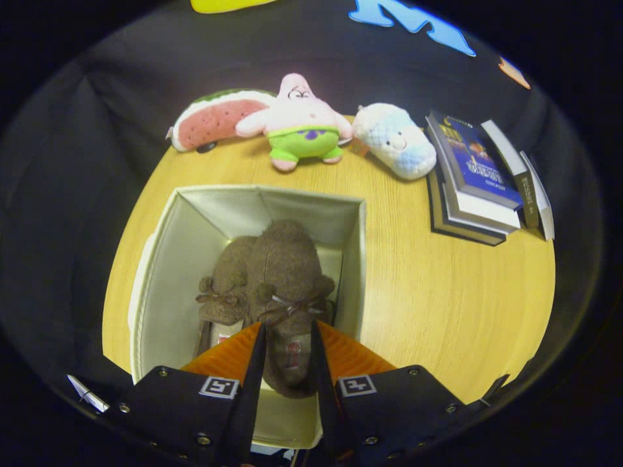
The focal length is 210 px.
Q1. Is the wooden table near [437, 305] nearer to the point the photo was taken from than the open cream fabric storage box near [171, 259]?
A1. no

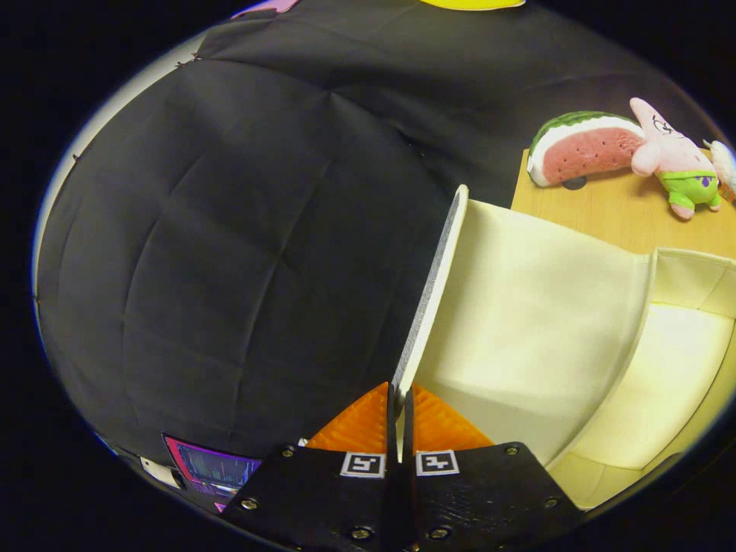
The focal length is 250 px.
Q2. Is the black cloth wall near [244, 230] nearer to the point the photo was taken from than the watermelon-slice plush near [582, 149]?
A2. no

